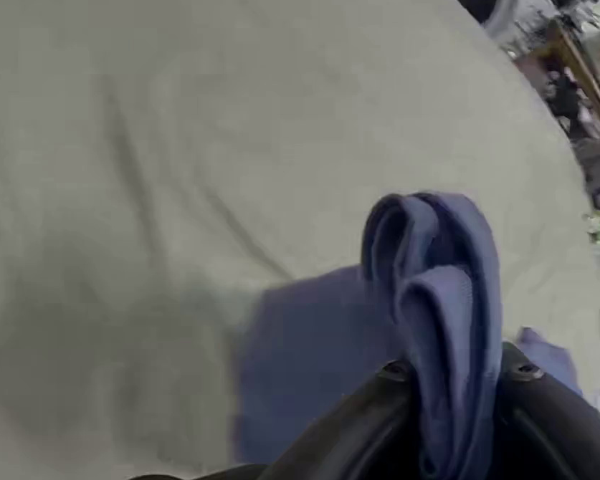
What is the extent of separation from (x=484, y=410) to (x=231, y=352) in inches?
7.47

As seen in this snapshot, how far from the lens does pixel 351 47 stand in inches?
17.26

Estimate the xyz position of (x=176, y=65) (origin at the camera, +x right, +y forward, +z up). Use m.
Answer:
(-0.097, 0.279, 0.118)

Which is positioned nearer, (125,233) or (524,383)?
(524,383)

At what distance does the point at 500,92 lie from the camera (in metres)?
0.807

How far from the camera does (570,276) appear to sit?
0.705 metres

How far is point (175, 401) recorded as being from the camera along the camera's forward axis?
218 millimetres

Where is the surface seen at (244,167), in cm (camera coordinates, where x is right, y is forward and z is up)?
(-4.2, 29.7, 5.0)

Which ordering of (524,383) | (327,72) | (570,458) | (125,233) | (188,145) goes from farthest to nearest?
(327,72) → (188,145) → (125,233) → (524,383) → (570,458)

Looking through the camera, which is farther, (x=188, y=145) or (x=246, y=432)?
(x=188, y=145)

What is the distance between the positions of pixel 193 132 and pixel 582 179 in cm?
135.8

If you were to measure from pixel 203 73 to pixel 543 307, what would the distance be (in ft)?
1.869

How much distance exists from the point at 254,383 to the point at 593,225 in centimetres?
107.0

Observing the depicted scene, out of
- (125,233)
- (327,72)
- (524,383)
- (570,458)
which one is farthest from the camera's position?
(327,72)

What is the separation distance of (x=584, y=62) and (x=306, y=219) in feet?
5.045

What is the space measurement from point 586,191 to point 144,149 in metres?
1.421

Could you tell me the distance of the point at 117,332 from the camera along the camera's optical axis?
21.0 centimetres

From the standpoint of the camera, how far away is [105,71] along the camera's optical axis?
0.792ft

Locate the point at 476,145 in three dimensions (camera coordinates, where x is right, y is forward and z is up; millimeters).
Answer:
(276, 591, 150)

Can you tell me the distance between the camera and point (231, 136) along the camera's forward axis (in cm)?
29.6

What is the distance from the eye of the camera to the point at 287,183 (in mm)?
320

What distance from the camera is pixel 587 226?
92.1 centimetres

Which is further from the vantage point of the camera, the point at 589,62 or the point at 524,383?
the point at 589,62
